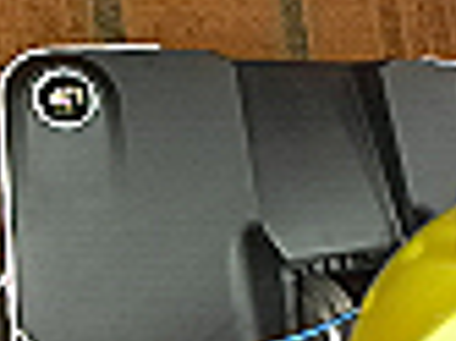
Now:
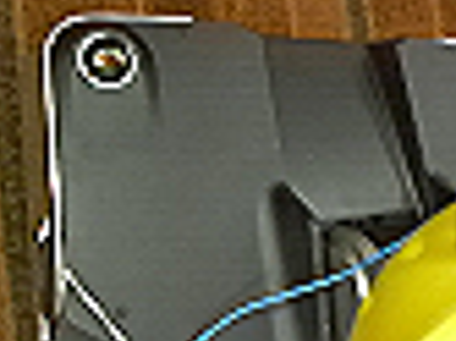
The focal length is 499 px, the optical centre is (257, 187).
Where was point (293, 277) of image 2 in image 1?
[266, 330]
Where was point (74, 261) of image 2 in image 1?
[29, 321]
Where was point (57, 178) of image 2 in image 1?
[13, 229]
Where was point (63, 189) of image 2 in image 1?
[19, 242]
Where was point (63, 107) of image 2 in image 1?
[19, 150]
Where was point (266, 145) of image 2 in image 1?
[238, 183]
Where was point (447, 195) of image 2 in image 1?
hidden
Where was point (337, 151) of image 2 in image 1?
[317, 183]
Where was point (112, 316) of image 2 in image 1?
out of view
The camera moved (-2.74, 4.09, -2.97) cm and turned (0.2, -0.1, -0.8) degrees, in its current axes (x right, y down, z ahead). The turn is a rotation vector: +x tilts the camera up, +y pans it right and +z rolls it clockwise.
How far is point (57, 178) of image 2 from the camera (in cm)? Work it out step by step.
Same point in image 1: (13, 229)
Lens distortion: small
With the camera's turn undone = (13, 229) rotated by (-0.2, 0.1, 0.8) degrees = (13, 227)
Parallax in y = 227 - 178 = 49 px
Pixels from centre = 227 - 187 = 40 px
Depth = (focal length · move down - pixels from centre · move ahead) / parallax = (499 · 4.09 - 40 · (-2.97)) / 49 = (2040.91 - (-118.8)) / 49 = 2159.71 / 49 = 44.1 cm
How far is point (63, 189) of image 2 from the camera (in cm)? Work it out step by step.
Same point in image 1: (19, 242)
Lens distortion: small
With the camera's turn undone = (19, 242) rotated by (-0.2, 0.1, 0.8) degrees = (19, 240)
Parallax in y = 240 - 189 = 51 px
Pixels from centre = 240 - 187 = 53 px
Depth = (focal length · move down - pixels from centre · move ahead) / parallax = (499 · 4.09 - 53 · (-2.97)) / 51 = (2040.91 - (-157.41)) / 51 = 2198.32 / 51 = 43.1 cm
